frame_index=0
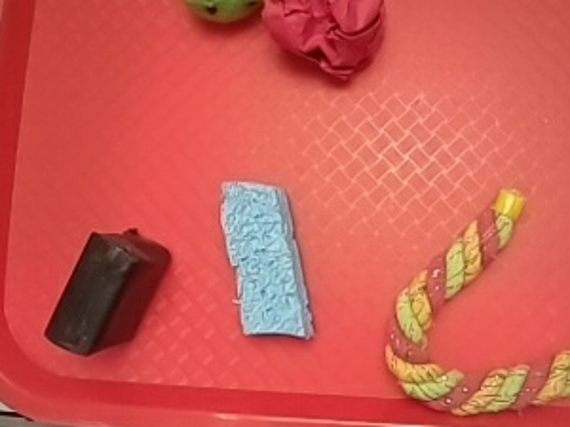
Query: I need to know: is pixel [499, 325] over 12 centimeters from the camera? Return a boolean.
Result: true
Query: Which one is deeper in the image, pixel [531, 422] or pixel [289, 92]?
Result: pixel [289, 92]
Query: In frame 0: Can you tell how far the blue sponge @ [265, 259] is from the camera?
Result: 27.6 centimeters
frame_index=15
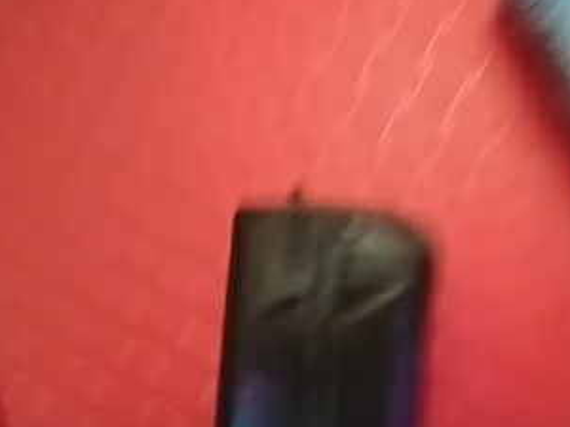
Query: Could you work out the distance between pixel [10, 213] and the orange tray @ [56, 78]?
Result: 2.7 centimeters
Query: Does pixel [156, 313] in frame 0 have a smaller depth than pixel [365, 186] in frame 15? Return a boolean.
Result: false
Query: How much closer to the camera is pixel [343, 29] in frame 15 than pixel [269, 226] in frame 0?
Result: 16.2 centimeters
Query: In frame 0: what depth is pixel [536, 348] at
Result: 27.0 centimeters
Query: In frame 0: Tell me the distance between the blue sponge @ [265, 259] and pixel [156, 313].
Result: 6.1 centimeters
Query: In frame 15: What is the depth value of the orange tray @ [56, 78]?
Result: 12.4 centimeters
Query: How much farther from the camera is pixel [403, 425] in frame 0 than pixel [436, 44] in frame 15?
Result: 14.4 centimeters
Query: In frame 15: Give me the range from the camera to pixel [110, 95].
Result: 12.2 centimeters
